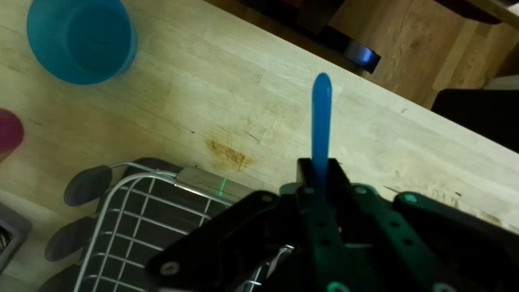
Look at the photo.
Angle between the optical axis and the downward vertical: 8°
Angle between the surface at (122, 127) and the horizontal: 0°
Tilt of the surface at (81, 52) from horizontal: 2°
